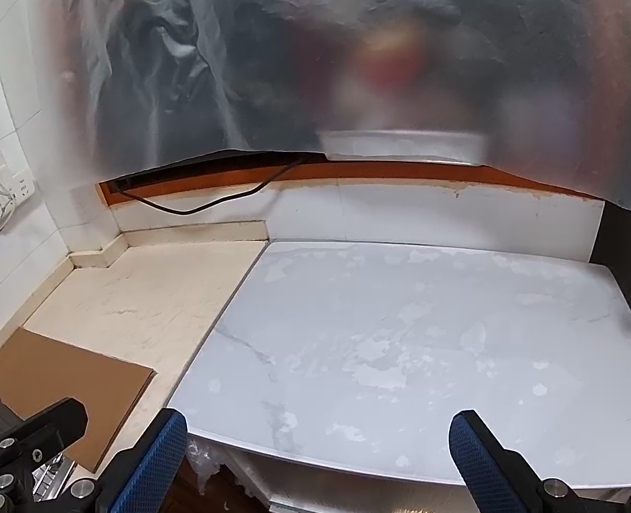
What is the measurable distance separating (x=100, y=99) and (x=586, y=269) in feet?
3.011

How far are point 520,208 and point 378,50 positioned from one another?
0.326 metres

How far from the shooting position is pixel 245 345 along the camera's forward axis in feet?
1.531

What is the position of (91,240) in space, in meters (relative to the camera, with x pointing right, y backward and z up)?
(-0.536, -0.743, 0.063)

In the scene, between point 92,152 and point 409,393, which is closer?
point 409,393

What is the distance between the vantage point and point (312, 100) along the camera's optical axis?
48.8 centimetres

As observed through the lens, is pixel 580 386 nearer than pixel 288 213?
Yes

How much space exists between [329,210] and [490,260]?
287mm

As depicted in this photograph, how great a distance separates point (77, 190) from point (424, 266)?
0.744 meters

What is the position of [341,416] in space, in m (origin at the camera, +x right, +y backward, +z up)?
(0.029, -0.359, -0.172)

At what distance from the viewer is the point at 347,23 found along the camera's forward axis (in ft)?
1.340

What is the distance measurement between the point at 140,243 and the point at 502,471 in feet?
2.839

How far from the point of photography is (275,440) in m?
0.343

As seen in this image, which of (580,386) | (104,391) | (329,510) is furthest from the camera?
(329,510)

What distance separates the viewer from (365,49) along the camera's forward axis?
1.396 feet

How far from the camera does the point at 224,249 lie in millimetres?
692

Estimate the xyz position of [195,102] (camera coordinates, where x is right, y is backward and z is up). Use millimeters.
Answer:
(-187, -516, 256)

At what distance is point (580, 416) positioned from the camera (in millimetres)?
295

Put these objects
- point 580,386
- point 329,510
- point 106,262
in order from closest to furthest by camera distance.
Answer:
point 580,386, point 329,510, point 106,262

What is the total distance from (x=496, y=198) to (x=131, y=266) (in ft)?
2.381

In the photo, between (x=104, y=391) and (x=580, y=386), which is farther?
(x=104, y=391)

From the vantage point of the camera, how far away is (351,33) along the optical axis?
416 millimetres

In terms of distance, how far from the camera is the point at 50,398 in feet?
1.374
